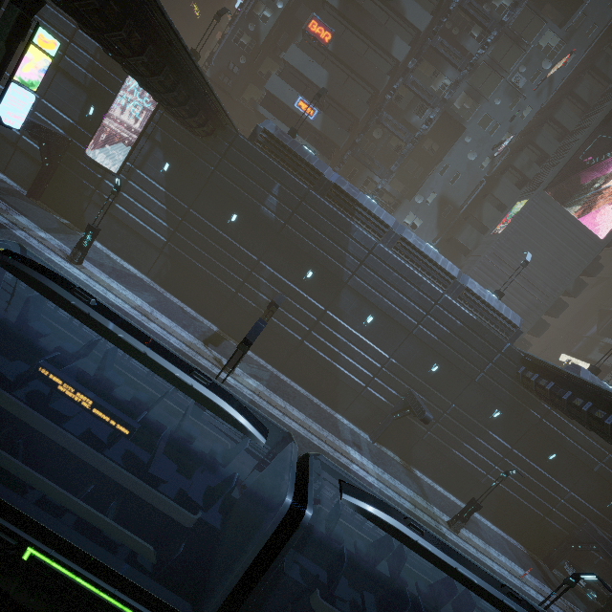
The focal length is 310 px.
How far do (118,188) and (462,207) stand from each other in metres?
33.6

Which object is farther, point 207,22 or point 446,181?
point 207,22

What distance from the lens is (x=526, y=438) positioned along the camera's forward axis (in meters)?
23.5

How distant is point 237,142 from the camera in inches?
808

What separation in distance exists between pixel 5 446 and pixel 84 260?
15.1 meters

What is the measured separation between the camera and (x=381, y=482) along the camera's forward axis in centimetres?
1884

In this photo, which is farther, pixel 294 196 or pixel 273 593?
pixel 294 196

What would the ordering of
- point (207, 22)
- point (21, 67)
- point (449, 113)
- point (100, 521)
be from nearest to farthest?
point (100, 521)
point (21, 67)
point (449, 113)
point (207, 22)

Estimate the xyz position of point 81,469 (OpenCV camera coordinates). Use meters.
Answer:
(-5.18, 3.79, 7.07)

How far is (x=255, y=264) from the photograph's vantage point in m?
22.2

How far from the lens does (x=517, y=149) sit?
1385 inches

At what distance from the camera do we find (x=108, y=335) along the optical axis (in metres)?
5.79

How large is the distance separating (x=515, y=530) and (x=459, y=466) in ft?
25.3

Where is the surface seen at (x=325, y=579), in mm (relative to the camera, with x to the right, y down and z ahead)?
(426, 5939, 6656)

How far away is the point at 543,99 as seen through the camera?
3083cm

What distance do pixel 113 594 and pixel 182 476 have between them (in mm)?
1992

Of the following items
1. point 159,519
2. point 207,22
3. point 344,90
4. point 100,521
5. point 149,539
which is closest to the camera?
point 100,521

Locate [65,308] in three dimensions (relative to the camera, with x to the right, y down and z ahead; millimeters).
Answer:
(-4492, 45, 5715)

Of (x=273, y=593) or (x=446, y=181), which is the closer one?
(x=273, y=593)

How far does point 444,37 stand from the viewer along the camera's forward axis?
30859mm

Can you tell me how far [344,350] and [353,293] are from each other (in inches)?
169

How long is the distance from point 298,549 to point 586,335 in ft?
202

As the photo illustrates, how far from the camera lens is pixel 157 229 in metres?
21.6
